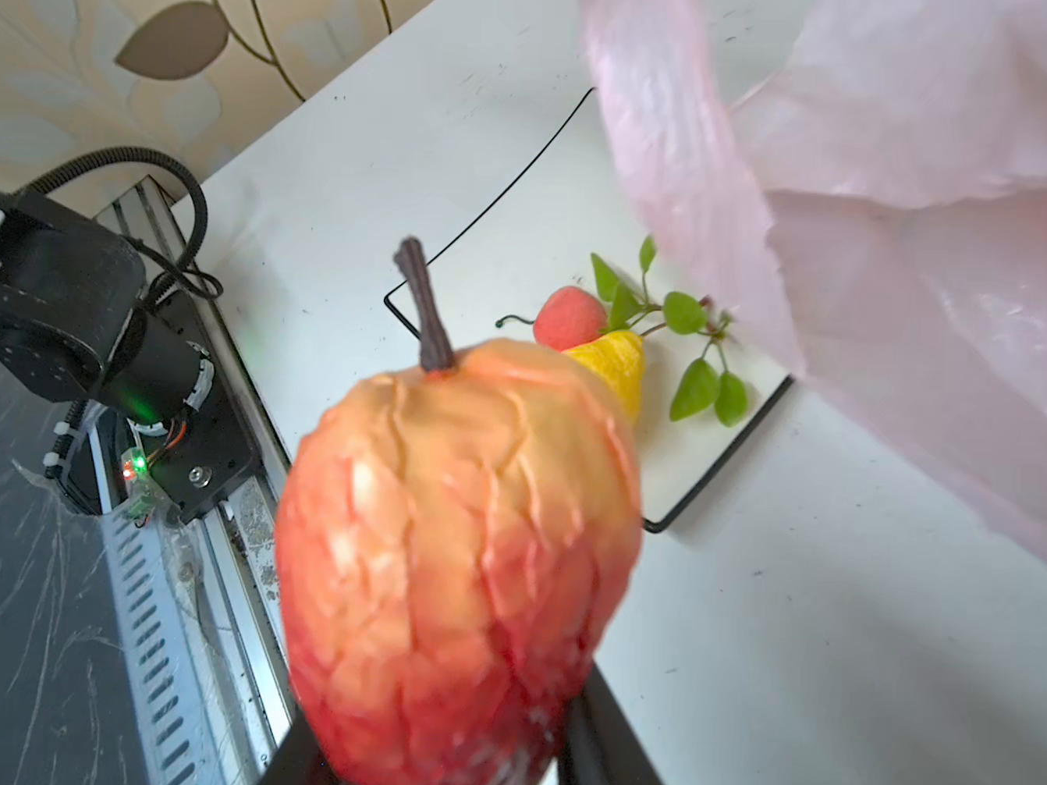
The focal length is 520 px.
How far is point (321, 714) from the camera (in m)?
0.064
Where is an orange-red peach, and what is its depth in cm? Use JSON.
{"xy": [464, 551], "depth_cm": 6.1}
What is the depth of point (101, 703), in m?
0.301
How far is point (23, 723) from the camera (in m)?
0.311
